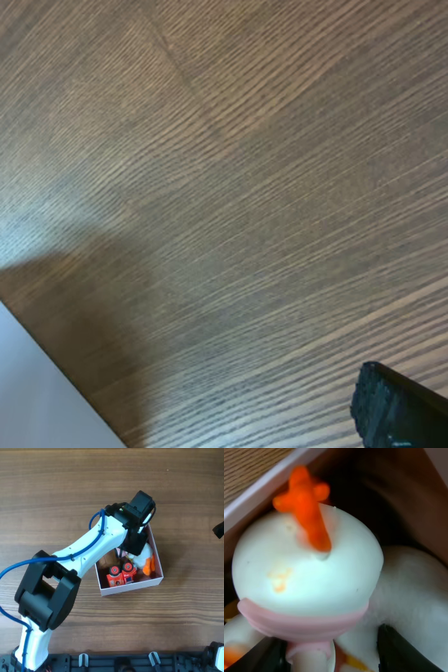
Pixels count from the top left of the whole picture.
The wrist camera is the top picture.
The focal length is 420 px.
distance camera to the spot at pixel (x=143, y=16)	25 centimeters.
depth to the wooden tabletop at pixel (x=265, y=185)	25 centimeters.
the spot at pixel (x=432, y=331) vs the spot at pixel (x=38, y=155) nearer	The spot at pixel (x=432, y=331).
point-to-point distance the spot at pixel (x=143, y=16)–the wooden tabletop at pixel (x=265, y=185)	13 centimeters.
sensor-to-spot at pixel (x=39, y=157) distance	28 centimeters.
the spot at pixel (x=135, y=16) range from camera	25 centimeters.
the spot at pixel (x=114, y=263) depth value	28 centimeters.
